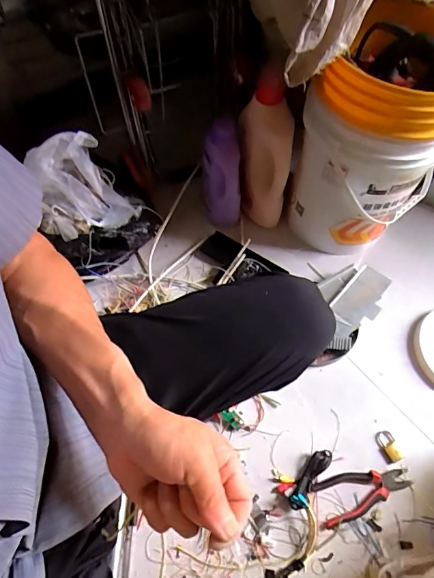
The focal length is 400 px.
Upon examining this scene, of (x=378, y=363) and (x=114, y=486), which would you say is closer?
(x=114, y=486)

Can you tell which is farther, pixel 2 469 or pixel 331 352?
pixel 331 352

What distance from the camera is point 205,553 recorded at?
0.697m

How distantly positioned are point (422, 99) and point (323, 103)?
173 millimetres

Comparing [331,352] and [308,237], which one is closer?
[331,352]

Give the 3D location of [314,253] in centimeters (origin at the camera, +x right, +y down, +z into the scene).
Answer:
(25.3, -9.3, 104.3)

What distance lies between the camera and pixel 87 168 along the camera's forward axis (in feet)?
2.764

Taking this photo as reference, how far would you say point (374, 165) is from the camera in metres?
0.759

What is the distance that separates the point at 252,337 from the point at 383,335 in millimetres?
569

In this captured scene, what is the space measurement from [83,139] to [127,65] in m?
0.202

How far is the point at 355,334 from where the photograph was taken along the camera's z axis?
0.911 meters

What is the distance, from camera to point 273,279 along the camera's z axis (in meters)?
0.508

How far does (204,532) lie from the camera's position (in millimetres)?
726

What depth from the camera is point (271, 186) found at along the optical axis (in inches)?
36.98

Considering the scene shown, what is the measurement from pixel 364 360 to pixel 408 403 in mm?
125

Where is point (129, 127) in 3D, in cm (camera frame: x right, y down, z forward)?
(-20.3, -37.8, 93.4)

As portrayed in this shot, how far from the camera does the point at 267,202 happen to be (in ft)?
3.243

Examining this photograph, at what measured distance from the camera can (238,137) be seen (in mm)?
936

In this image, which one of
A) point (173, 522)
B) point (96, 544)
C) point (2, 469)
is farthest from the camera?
point (96, 544)

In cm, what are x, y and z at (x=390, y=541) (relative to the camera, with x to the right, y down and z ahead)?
(31.3, 45.5, 72.1)

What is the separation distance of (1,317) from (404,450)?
0.783 meters

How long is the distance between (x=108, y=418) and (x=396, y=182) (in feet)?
2.414

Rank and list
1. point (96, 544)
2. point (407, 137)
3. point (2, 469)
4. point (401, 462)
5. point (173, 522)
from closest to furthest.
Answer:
point (2, 469), point (173, 522), point (96, 544), point (407, 137), point (401, 462)
